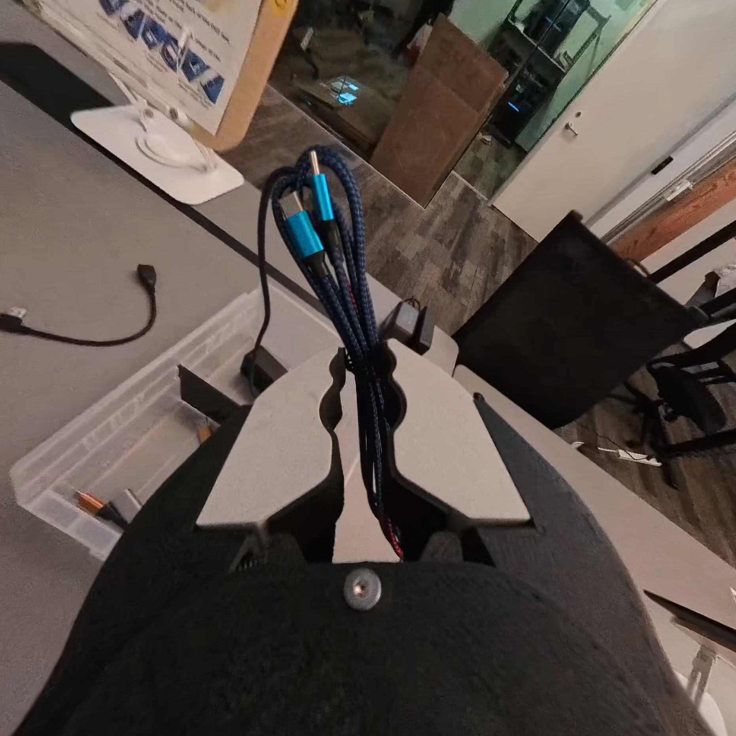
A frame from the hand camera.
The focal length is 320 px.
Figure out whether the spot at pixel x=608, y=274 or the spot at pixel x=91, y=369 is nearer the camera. The spot at pixel x=91, y=369
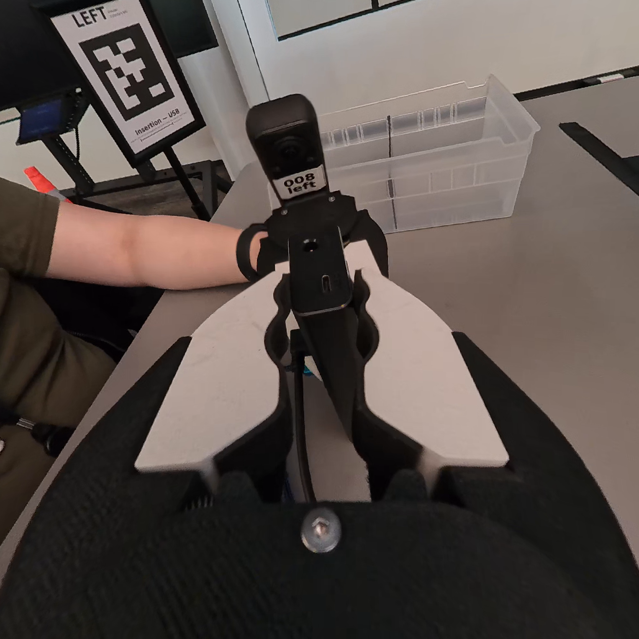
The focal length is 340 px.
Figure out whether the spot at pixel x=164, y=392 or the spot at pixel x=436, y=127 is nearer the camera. The spot at pixel x=164, y=392
